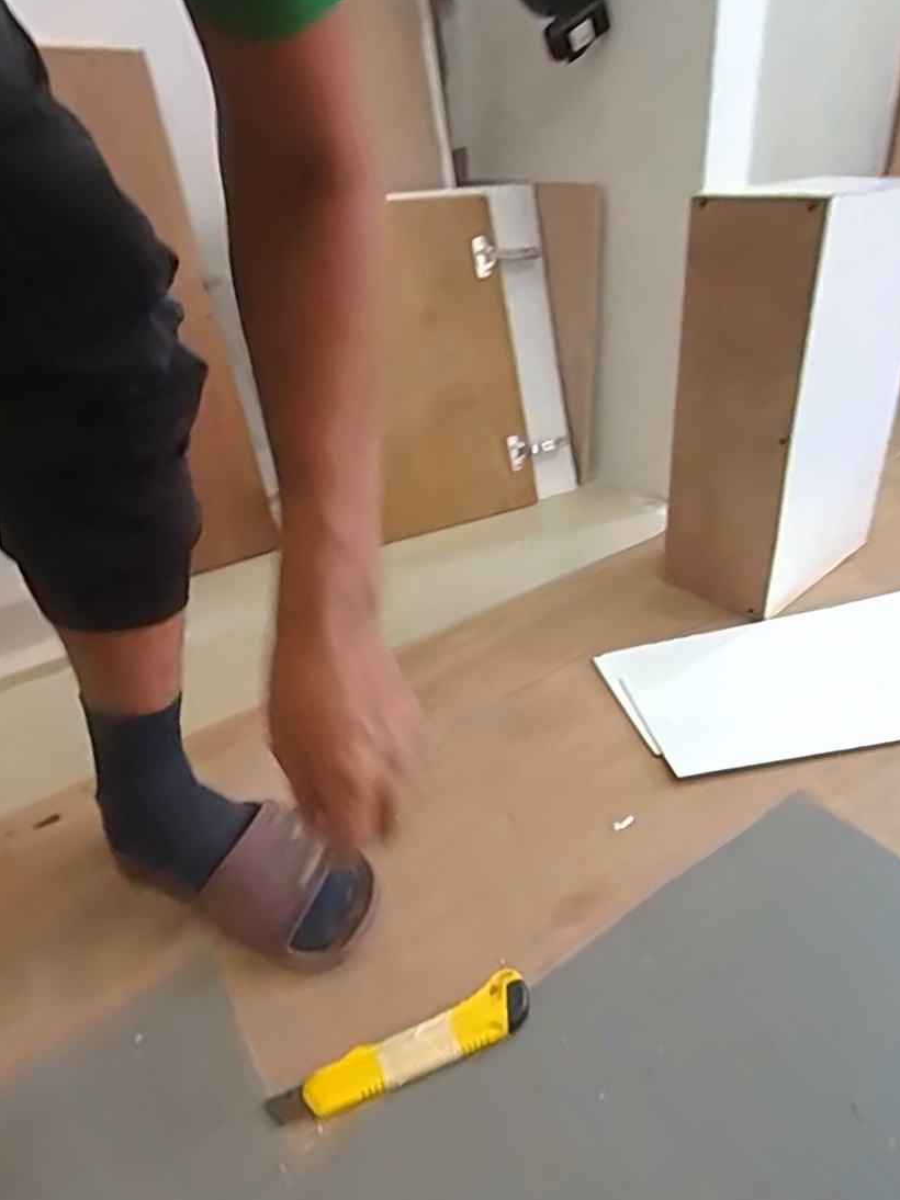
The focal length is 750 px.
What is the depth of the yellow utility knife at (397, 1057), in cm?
46.2
